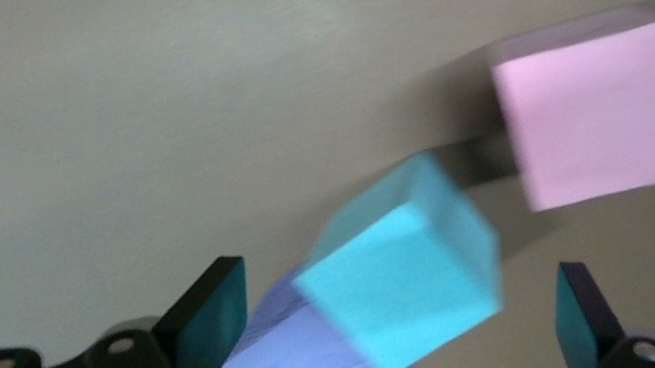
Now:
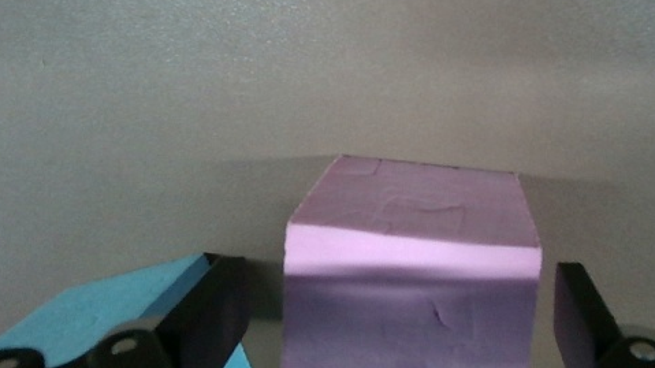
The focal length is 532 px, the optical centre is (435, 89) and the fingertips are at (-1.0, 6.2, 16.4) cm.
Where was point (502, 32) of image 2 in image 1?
out of view
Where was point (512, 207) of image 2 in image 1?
[638, 13]
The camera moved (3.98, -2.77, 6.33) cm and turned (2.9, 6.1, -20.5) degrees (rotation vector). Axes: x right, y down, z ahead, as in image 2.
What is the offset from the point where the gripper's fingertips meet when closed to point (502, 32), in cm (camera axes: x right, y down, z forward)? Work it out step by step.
Same point in image 1: out of view, so can't triangulate
Depth ≈ 18.0 cm
Right of the camera = (x - centre x) × depth / focal length = (502 - 435) × 18.0 / 532 = 2.3 cm
Down from the camera = (y - centre y) × depth / focal length = (32 - 89) × 18.0 / 532 = -1.9 cm
Offset = (right, down, depth) - fingertips = (2.3, -1.9, 18.0) - (-1.0, 6.2, 16.4) = (3.3, -8.1, 1.6) cm
Between the fingers? no
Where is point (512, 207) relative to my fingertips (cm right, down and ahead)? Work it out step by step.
Same point in image 1: (638, 13)
Lens distortion: small
Without the rotation = (638, 13) rotated by (-2.9, -6.1, 20.5) degrees = (584, 105)
Parallax in y = 105 - 207 = -102 px
Pixels from centre = 105 - 89 = 16 px
Depth = (focal length × move down - pixels from centre × move ahead) / parallax = (532 × (-2.77) - 16 × 6.33) / (-102) = (-1473.64 - 101.28) / (-102) = -1574.92 / (-102) = 15.4 cm
Right of the camera = (x - centre x) × depth / focal length = (512 - 435) × 15.4 / 532 = 2.2 cm
Down from the camera = (y - centre y) × depth / focal length = (207 - 89) × 15.4 / 532 = 3.4 cm
Offset = (right, down, depth) - fingertips = (2.2, 3.4, 15.4) - (-1.0, 6.2, 16.4) = (3.2, -2.8, -1.0) cm
Between the fingers? no
